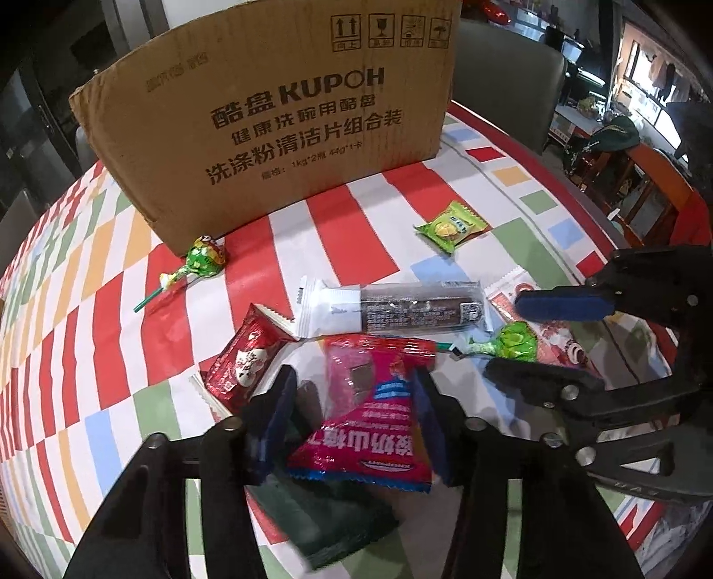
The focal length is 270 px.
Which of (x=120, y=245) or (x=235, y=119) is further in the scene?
(x=120, y=245)

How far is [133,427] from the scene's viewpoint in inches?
4.74

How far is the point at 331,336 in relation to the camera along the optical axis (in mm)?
138

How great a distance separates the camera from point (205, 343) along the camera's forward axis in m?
0.145

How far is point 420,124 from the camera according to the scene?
167mm

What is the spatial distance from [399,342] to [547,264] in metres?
0.127

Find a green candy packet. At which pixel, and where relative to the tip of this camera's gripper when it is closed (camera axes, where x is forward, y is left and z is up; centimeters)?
(450,225), offset (2.5, -6.0, 8.2)

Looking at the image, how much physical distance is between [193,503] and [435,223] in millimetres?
220

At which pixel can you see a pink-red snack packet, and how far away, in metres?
[370, 423], 0.097 metres

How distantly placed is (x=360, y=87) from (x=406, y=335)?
146 millimetres

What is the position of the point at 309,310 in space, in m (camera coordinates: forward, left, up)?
(0.138, 0.022, -0.004)

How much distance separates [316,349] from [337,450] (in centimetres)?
6.0

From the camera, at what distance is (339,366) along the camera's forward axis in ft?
0.402

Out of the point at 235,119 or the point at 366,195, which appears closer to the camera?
the point at 235,119

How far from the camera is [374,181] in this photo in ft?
0.642

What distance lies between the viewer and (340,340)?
133 mm

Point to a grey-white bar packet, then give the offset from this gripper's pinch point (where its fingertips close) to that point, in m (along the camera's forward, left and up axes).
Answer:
(392,310), offset (0.004, -0.020, 0.031)

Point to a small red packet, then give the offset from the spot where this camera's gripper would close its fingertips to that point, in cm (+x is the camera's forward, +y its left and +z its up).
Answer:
[245,361], offset (-1.0, 5.1, 0.7)

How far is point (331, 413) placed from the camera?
0.352ft

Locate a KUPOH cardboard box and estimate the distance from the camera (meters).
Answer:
[276, 116], 0.121 meters

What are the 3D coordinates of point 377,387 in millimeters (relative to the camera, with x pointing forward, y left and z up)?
(106, -10, -34)

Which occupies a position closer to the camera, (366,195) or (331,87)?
(331,87)
